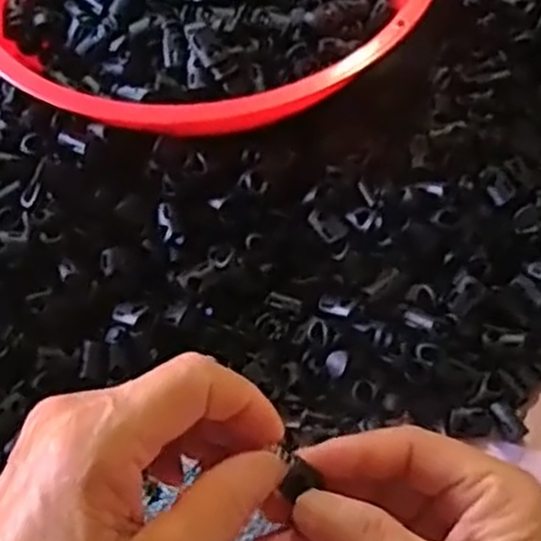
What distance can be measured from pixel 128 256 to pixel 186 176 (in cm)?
4.7

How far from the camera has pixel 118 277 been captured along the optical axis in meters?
0.37

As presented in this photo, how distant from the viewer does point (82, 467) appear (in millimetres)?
230

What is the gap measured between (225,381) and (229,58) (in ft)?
0.61

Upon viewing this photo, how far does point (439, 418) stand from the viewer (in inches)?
14.55

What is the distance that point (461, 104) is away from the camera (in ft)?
1.39

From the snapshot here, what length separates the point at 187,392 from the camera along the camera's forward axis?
0.25m

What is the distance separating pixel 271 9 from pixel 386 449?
0.23m

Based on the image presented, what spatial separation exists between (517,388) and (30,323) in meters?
0.22

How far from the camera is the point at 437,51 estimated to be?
0.44 metres

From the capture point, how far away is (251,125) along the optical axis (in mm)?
383

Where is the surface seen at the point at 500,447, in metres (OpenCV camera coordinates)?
(0.106, 0.081, 0.372)

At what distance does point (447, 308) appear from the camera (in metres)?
0.38

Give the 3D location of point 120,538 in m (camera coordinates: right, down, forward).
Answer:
(-0.045, 0.080, 0.240)

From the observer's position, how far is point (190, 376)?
25.4 centimetres

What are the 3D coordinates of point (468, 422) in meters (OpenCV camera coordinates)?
(0.090, 0.069, 0.368)

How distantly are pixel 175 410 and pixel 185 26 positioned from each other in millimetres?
222
